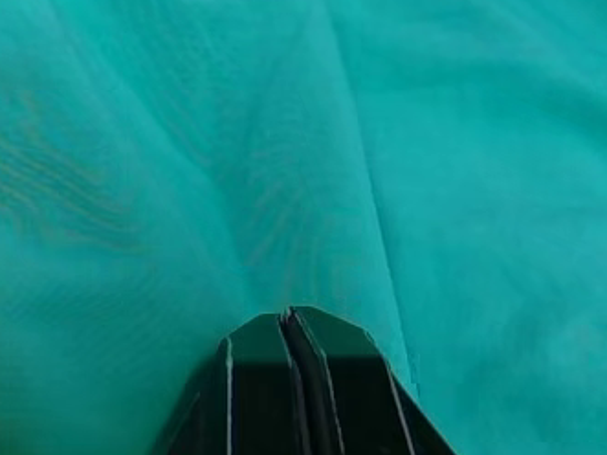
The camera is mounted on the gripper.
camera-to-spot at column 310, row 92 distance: 0.120 metres
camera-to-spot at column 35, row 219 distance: 0.097 metres
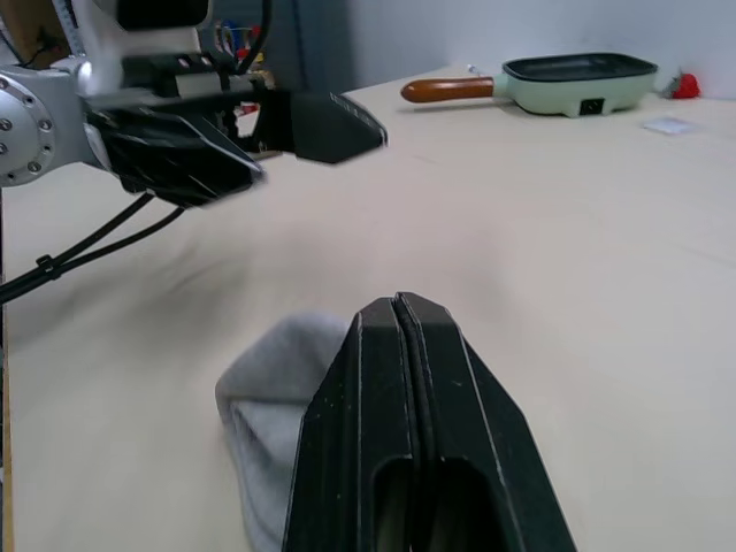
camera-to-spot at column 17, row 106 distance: 0.216 metres
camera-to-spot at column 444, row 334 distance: 0.074 metres
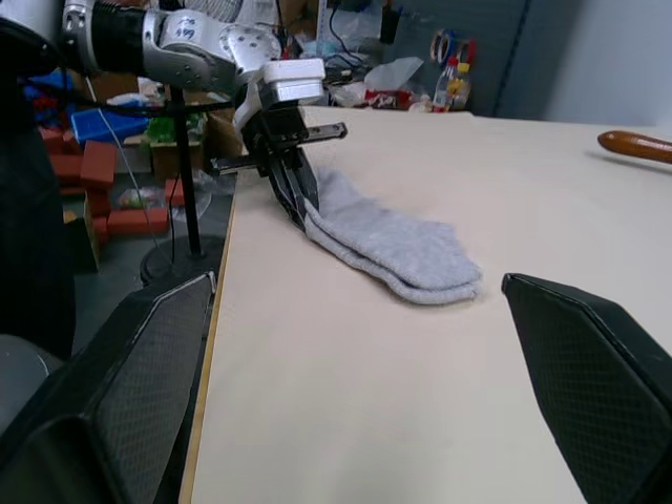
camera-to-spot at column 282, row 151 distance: 0.358 metres
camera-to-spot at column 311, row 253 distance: 0.311 metres
